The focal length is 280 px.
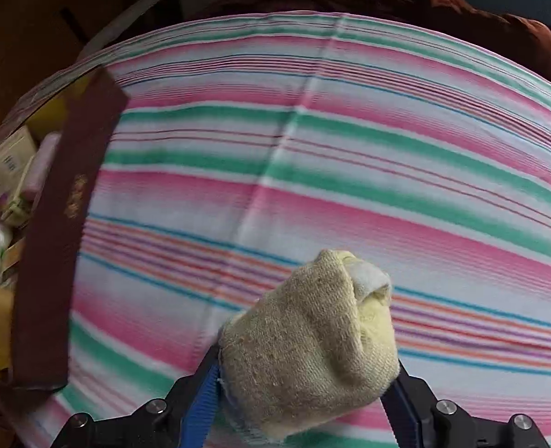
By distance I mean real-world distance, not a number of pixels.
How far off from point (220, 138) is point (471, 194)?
0.480 feet

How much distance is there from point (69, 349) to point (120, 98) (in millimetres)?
217

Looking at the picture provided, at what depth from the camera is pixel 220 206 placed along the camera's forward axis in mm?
145

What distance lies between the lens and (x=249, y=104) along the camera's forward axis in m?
0.177

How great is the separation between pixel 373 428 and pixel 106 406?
0.137 meters

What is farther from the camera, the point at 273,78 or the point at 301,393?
the point at 273,78

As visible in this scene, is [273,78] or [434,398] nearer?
[434,398]

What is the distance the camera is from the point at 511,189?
0.399 ft

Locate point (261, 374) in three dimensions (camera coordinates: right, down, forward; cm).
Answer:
(-0.5, 5.0, 8.6)

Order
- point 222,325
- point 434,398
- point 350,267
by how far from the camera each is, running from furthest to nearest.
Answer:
1. point 222,325
2. point 350,267
3. point 434,398

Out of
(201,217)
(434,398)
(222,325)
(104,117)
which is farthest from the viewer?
(104,117)

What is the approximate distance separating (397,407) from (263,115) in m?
0.167

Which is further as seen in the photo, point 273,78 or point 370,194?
point 273,78

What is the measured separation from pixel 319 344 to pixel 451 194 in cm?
10.4

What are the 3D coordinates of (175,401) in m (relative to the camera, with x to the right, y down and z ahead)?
(-0.032, 0.052, 0.070)

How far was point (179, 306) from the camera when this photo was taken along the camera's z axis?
127 millimetres

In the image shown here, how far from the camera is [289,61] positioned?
19.2 centimetres

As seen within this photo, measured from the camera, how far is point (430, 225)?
0.122m

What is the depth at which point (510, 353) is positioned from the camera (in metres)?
0.088

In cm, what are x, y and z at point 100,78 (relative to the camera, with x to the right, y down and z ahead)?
(-16.5, -14.5, 20.5)

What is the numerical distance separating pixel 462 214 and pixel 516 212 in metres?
0.039

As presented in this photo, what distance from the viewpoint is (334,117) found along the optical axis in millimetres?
159

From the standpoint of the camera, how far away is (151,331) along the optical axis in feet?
0.406
